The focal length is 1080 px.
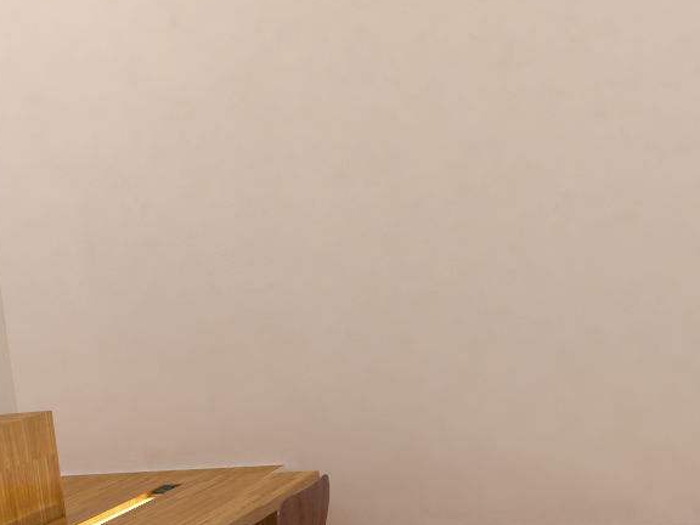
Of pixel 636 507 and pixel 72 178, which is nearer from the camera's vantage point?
pixel 636 507

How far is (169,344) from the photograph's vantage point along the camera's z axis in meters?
5.74

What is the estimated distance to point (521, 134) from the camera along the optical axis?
4974mm

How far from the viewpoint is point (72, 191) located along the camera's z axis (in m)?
5.91

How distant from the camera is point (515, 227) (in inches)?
197

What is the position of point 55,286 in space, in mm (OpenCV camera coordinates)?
(-1653, 133, 5990)

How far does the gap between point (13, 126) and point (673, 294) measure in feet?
12.0

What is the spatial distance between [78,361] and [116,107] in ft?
4.67

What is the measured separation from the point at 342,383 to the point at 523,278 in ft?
3.47

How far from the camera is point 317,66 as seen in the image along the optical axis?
5328mm

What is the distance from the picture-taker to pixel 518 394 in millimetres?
5051

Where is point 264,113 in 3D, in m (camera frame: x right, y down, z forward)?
(-0.44, -0.76, 5.45)

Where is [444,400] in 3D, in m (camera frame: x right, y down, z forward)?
(0.45, 0.66, 5.19)

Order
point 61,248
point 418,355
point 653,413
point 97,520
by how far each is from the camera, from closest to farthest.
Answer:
point 97,520, point 653,413, point 418,355, point 61,248

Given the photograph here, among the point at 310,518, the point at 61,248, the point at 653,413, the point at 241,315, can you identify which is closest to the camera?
the point at 310,518

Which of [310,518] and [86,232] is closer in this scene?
[310,518]

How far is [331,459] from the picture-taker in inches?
214

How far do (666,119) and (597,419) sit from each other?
4.50 ft

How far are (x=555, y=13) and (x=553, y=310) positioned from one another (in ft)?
4.40

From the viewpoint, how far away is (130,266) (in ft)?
19.0

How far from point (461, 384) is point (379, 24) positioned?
1.77 meters

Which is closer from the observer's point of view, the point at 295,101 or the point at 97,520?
the point at 97,520

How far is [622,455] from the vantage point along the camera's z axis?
4.89 m
